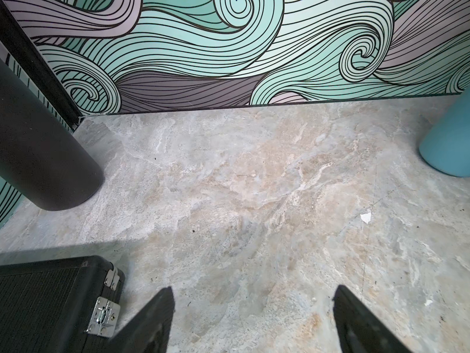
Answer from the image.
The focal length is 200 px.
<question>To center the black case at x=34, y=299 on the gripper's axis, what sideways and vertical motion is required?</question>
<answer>The gripper should go 20.1 cm to the left and 8.5 cm down.</answer>
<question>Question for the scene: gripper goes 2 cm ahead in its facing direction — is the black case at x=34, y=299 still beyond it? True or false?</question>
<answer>True.</answer>
